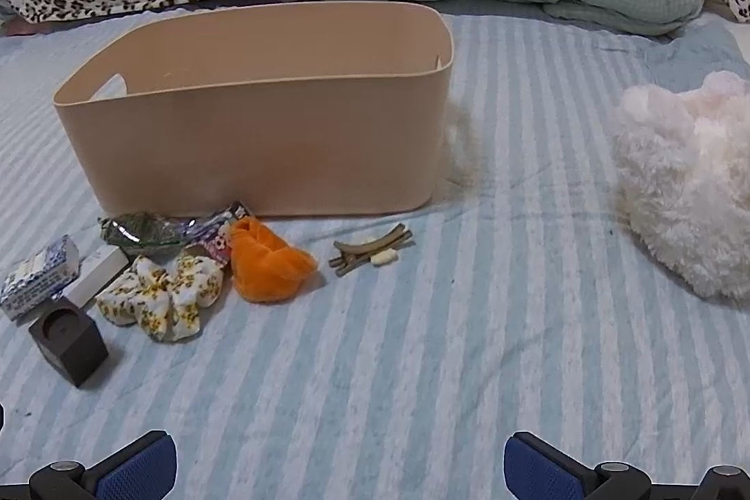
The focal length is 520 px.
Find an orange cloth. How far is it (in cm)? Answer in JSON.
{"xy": [271, 261], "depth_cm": 31.6}
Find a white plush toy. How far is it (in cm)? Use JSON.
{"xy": [709, 185], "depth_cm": 27.2}
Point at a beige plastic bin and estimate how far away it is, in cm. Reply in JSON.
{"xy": [267, 143], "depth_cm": 32.3}
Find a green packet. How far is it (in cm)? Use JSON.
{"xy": [143, 232], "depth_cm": 34.8}
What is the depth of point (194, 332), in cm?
30.8
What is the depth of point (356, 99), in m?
0.296
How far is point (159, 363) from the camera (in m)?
0.301
